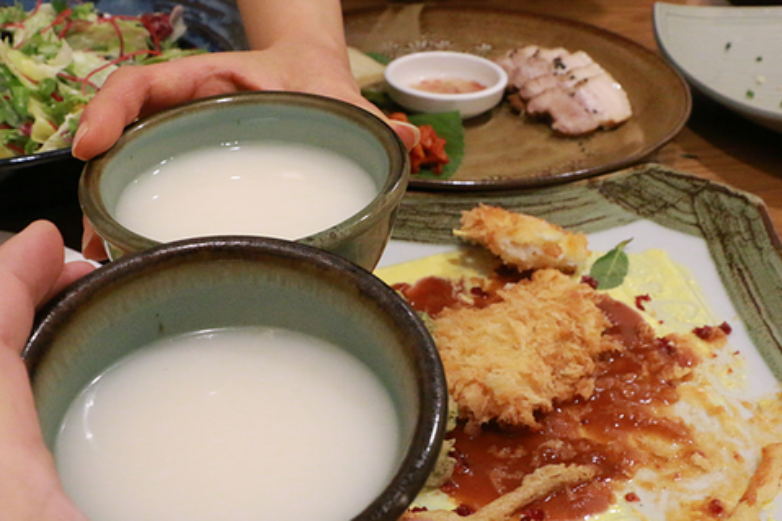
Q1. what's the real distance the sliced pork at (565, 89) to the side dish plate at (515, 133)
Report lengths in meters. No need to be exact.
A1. 0.05 meters

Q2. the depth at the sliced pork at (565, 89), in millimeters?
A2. 620 millimeters

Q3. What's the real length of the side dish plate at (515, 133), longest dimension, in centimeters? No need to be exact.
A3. 24 centimeters

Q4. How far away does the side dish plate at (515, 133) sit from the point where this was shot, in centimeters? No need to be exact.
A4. 62 centimeters

